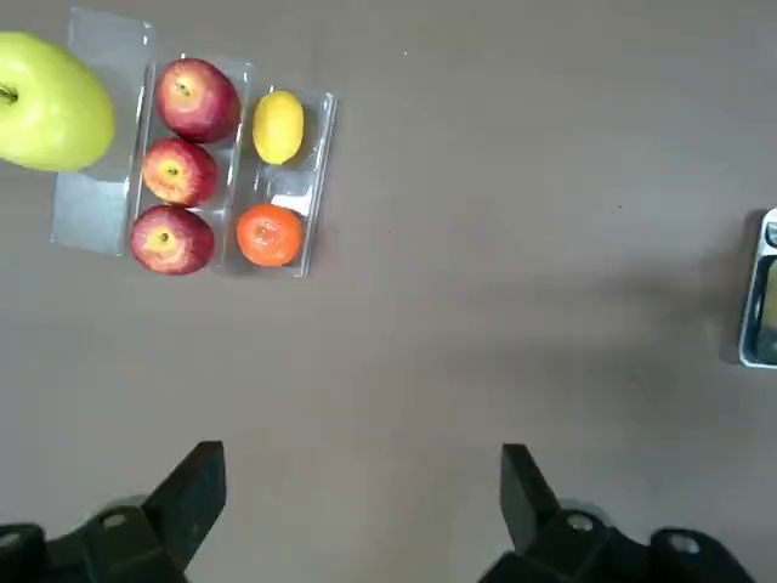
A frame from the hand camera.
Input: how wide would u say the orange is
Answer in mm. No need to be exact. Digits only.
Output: 74
